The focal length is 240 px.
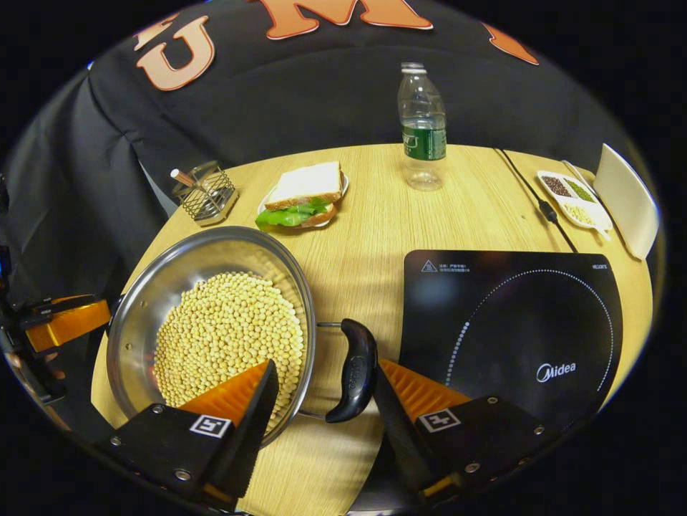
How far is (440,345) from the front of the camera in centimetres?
12.9

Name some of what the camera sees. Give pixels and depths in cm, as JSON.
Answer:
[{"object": "black cooktop", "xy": [509, 330], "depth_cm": 12.4}]

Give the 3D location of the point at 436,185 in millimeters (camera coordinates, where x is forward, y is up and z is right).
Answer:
(270, 104, 118)

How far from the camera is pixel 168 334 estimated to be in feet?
0.64

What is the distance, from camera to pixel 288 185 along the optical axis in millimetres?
283

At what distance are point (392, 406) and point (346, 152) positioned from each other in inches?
17.04

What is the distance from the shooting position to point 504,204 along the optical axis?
0.24m

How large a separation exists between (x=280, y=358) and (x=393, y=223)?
190 mm

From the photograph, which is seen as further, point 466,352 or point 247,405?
point 466,352

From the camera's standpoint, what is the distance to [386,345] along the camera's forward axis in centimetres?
17.2

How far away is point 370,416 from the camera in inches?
5.31

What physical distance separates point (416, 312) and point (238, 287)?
16.8 cm

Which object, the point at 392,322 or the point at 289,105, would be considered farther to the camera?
the point at 289,105

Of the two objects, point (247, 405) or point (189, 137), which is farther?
point (189, 137)

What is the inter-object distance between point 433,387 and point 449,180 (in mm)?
293

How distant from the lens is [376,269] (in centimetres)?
22.2

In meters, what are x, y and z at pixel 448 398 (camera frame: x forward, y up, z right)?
(0.080, -0.067, 0.050)

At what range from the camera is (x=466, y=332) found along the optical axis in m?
0.13
